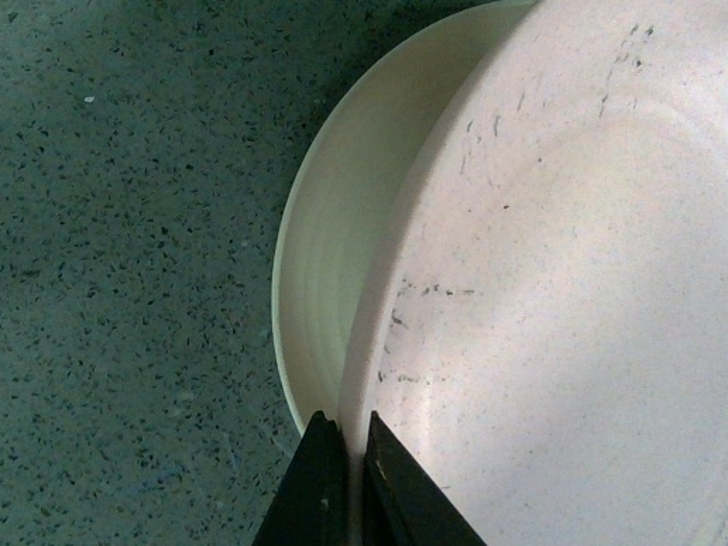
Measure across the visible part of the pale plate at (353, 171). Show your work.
True span: about 13.7 cm
Opposite edges: (279, 372), (449, 17)
Apparent span = sqrt((449 - 279)^2 + (372 - 17)^2) = 394 px
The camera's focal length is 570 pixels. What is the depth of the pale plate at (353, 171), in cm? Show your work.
Depth = focal length * true span / apparent span = 570 * 13.7 / 394 = 19.8 cm
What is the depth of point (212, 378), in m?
0.211
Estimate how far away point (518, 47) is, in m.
0.095
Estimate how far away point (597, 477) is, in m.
0.149
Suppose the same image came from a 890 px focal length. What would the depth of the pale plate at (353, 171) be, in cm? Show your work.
Depth = focal length * true span / apparent span = 890 * 13.7 / 394 = 30.9 cm
